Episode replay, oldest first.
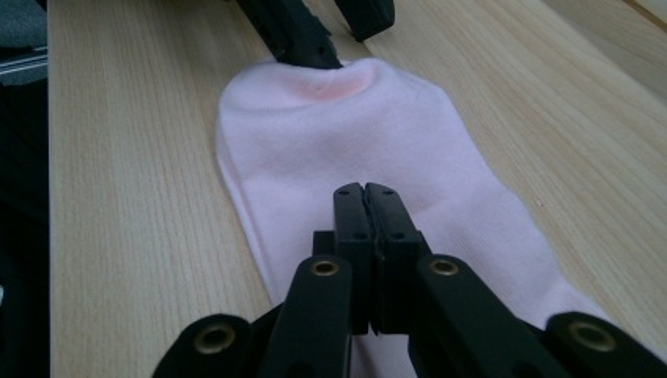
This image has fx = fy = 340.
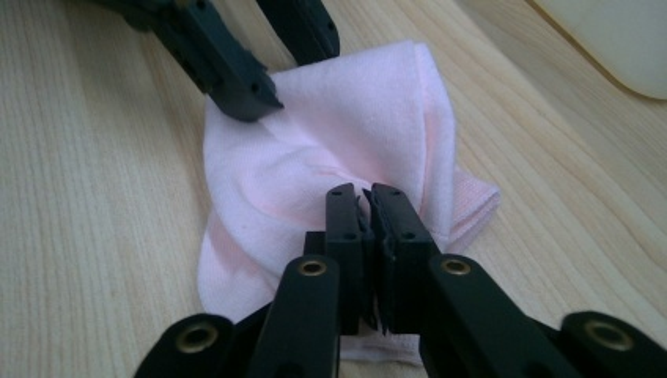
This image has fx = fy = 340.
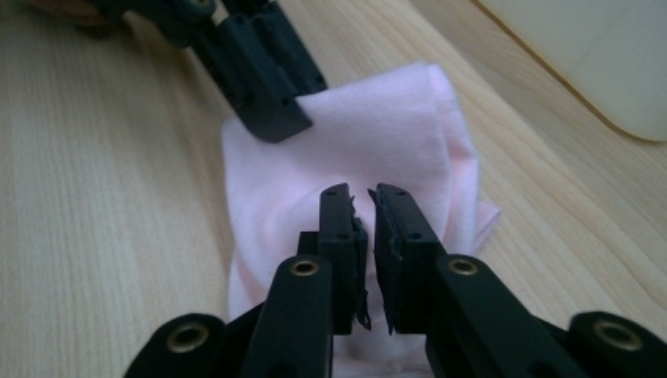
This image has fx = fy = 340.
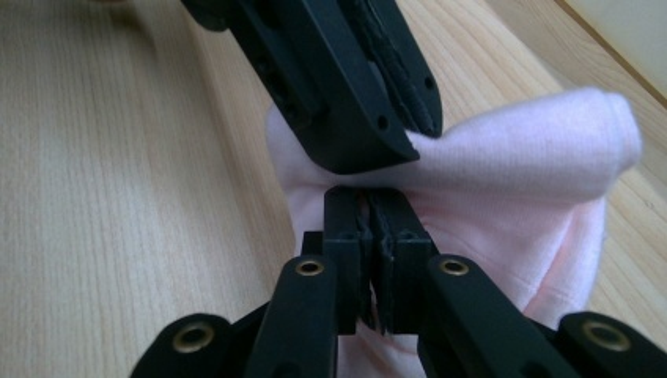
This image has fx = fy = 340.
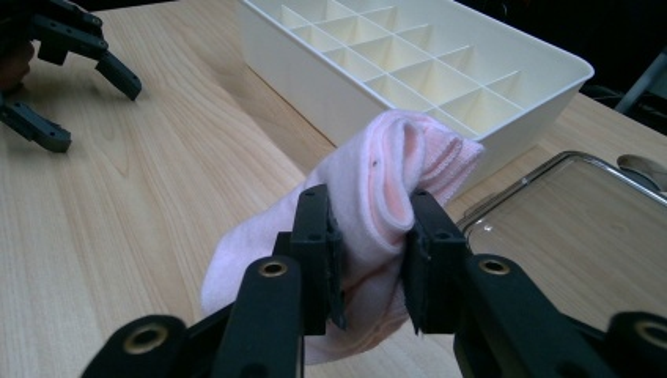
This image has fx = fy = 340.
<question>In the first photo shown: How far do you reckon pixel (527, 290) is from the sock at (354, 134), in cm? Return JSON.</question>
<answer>{"result_cm": 6.5}</answer>
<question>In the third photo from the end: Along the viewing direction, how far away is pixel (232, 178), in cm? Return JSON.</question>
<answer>{"result_cm": 11.1}</answer>
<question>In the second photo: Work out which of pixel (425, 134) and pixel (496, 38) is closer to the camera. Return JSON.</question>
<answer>{"result": "pixel (425, 134)"}</answer>
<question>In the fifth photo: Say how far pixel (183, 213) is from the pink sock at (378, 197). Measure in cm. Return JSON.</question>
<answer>{"result_cm": 19.6}</answer>
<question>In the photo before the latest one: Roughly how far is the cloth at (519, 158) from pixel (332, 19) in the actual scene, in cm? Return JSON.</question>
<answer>{"result_cm": 4.2}</answer>
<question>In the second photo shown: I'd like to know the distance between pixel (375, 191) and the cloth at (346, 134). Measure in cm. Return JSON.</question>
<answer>{"result_cm": 2.4}</answer>
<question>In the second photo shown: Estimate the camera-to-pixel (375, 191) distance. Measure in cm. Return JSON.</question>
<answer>{"result_cm": 8.8}</answer>
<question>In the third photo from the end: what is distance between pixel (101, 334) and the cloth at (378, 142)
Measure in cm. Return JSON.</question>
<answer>{"result_cm": 10.7}</answer>
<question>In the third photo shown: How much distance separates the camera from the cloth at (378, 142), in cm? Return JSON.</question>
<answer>{"result_cm": 9.7}</answer>
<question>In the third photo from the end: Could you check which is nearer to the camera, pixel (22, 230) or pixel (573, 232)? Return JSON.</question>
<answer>{"result": "pixel (22, 230)"}</answer>
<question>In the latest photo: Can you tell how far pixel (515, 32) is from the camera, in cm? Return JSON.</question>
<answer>{"result_cm": 31.7}</answer>
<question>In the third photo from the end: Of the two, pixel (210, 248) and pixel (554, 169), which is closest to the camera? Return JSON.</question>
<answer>{"result": "pixel (210, 248)"}</answer>
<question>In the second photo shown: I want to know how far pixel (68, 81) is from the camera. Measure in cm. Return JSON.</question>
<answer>{"result_cm": 13.7}</answer>
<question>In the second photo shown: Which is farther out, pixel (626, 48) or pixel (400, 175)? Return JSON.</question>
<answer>{"result": "pixel (626, 48)"}</answer>
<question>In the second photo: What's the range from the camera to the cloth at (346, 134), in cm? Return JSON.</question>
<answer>{"result_cm": 10.4}</answer>
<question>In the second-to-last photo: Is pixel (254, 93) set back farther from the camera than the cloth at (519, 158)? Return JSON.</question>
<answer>{"result": true}</answer>
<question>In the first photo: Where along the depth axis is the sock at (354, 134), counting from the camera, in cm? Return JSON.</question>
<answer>{"result_cm": 10.5}</answer>
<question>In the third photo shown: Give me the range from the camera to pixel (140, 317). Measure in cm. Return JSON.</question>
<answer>{"result_cm": 11.3}</answer>
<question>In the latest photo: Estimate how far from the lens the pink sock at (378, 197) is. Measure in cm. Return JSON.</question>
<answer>{"result_cm": 8.2}</answer>
